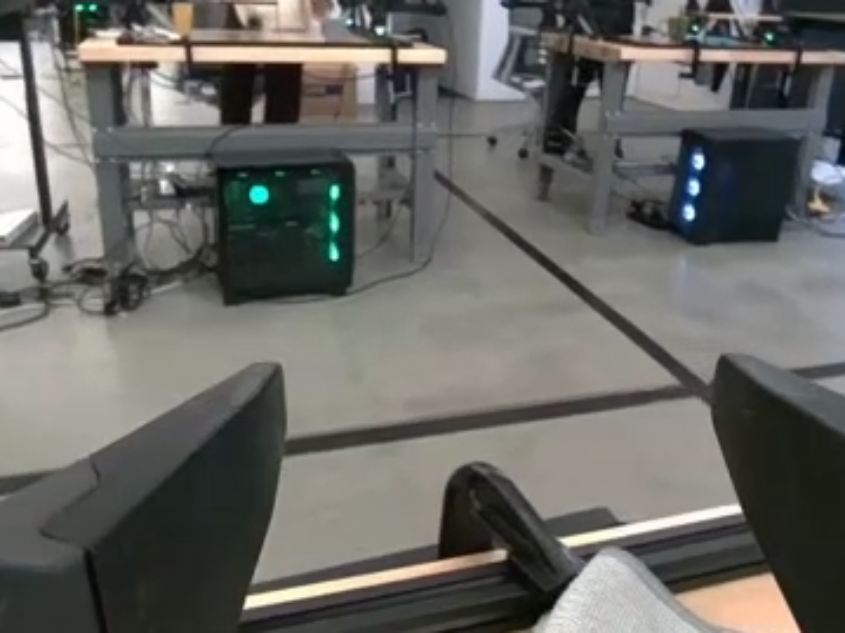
Right now, the grey cloth at (620, 629) is 0.217 m from the gripper tips.
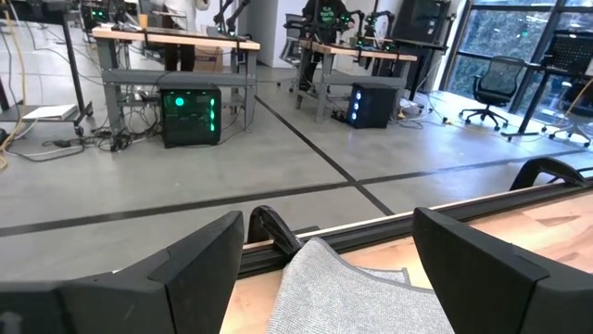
Right now, the grey cloth at (334, 300) is 0.179 m from the gripper tips.
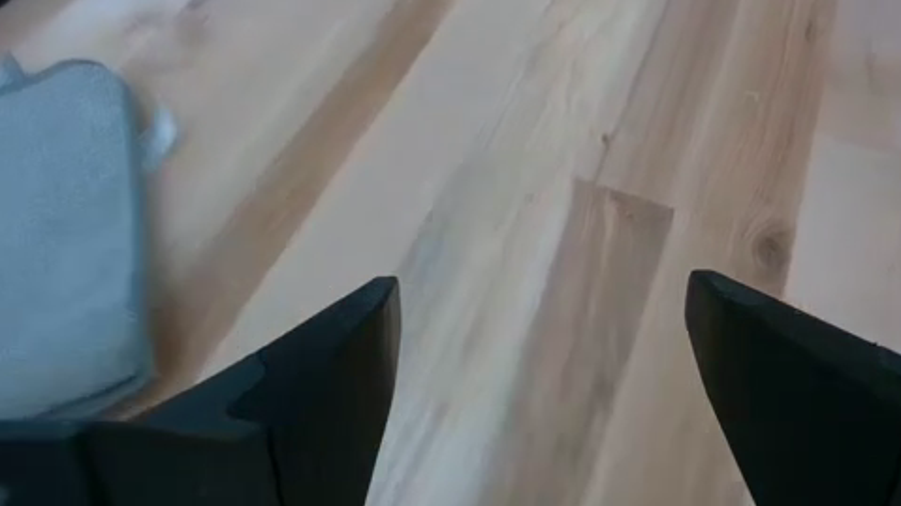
Right now, the grey cloth at (12, 266) is 0.205 m from the gripper tips.
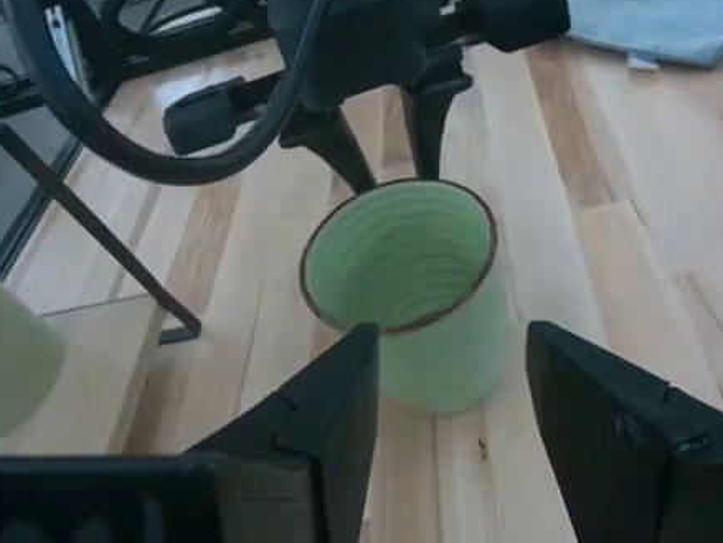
Right now, the bright green ceramic mug at (401, 269) is 0.180 m from the gripper tips.
